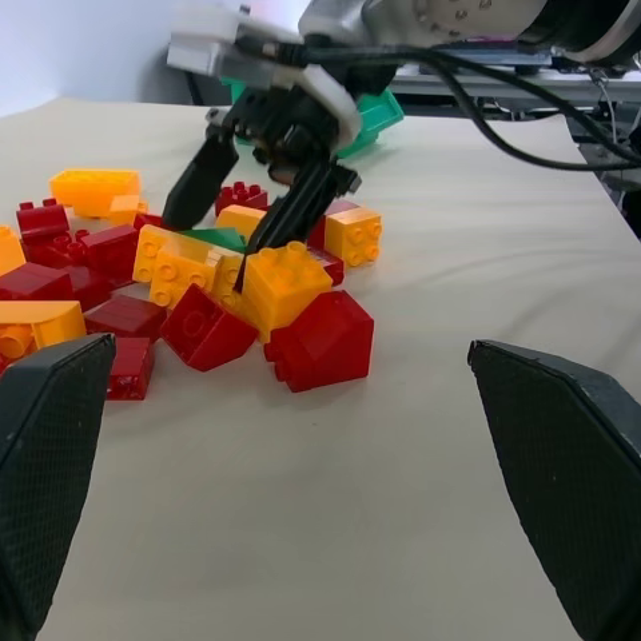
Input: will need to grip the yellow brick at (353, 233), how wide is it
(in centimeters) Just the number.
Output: 3.4
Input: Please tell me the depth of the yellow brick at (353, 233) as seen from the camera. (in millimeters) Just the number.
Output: 331
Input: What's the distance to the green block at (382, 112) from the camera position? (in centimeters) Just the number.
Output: 52.5
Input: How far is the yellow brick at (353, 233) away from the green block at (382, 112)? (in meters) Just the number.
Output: 0.256
